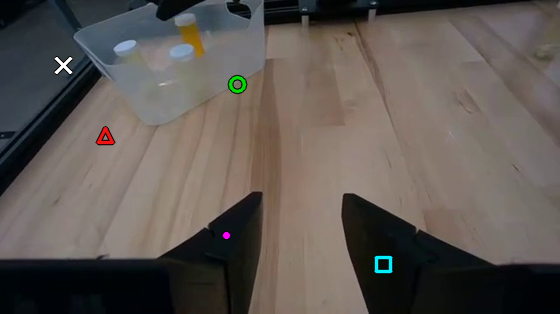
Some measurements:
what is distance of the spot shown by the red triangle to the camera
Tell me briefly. Roughly 32.1 cm from the viewpoint.
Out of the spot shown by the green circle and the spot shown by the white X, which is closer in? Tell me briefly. The spot shown by the green circle, I think.
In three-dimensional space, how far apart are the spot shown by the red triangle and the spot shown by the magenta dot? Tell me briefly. Best guess: 31.7 cm.
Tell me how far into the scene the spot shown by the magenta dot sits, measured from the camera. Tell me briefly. It's about 7.1 cm away.
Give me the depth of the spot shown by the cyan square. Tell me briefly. Depth: 7.4 cm.
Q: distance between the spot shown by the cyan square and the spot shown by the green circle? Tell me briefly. ~32.6 cm
